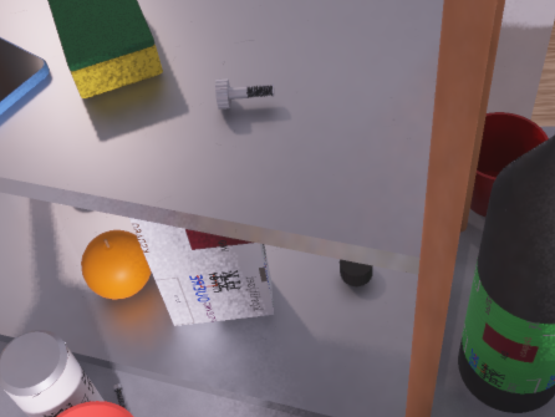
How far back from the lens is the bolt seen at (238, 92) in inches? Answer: 19.3 in.
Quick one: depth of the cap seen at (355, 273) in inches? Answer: 27.5 in.
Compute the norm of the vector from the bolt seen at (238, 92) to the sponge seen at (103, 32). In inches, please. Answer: 4.0 in.
